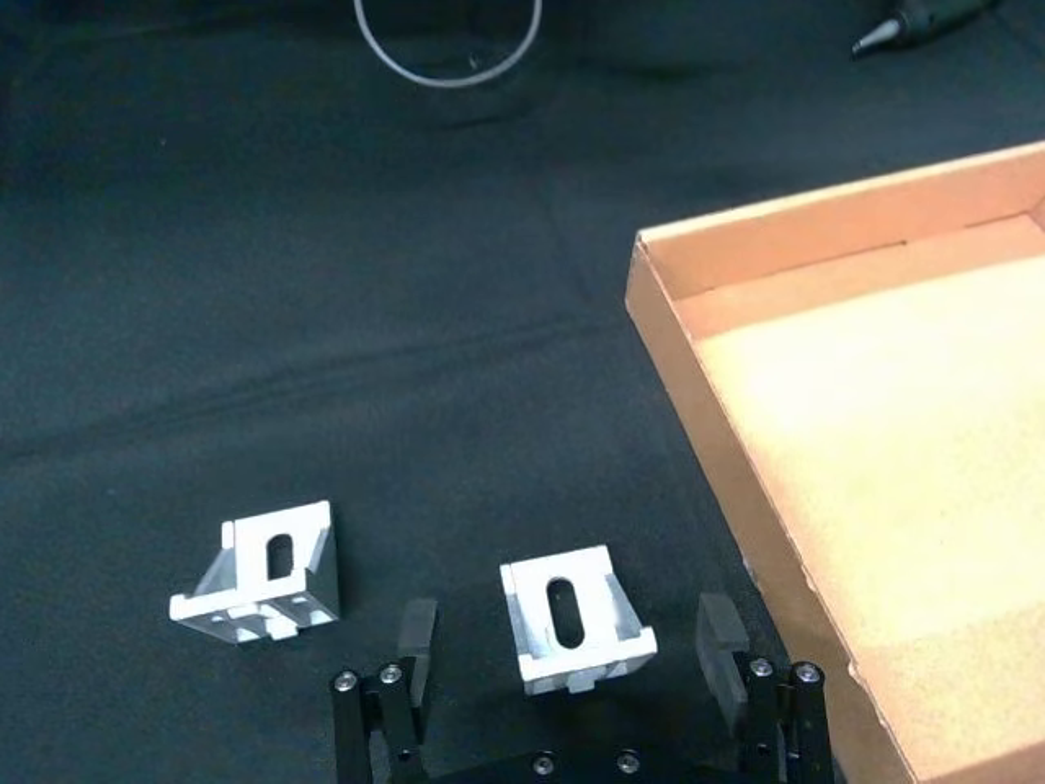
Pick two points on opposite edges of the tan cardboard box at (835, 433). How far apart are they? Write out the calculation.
Physical span ≈ 19.3 cm
Endpoints: (835, 188), (835, 748)
Span in pixels = 748 - 188 = 560 px
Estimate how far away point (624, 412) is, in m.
0.241
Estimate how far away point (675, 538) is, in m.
0.217
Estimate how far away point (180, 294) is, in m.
0.268
